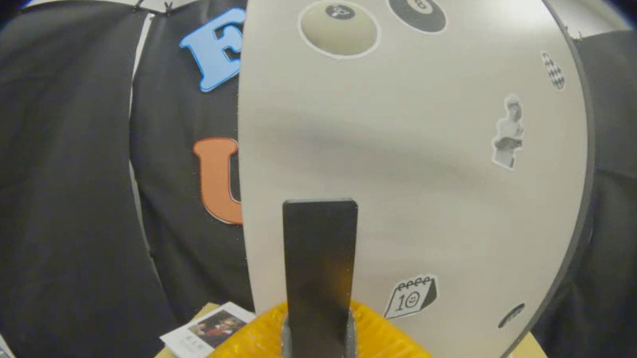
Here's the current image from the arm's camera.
Say the depth of the printed leaflet at pixel (210, 331).
A. 31 centimetres
B. 49 centimetres
C. 20 centimetres
D. 76 centimetres
-> B.
Which of the spot at (223, 339) and the spot at (151, 36) is the camera farther from?
A. the spot at (151, 36)
B. the spot at (223, 339)
-> A.
Where along the depth axis is the spot at (165, 182), counting from the camera?
A. 74 centimetres
B. 110 centimetres
-> A.
checking depth order, the spot at (186, 356) or the spot at (205, 112) nearer the camera?
A. the spot at (205, 112)
B. the spot at (186, 356)
-> B.
How far apart are the printed leaflet at pixel (210, 331) and the spot at (171, 141) in real space, point to point?
A. 39 centimetres
B. 66 centimetres
-> B.
Need depth of the spot at (228, 224) from the camera.
A. 161 centimetres
B. 74 centimetres
-> B.
What's the distance to the spot at (171, 141) from the camera position?
A. 39 centimetres
B. 11 centimetres
C. 74 centimetres
D. 21 centimetres
-> C.
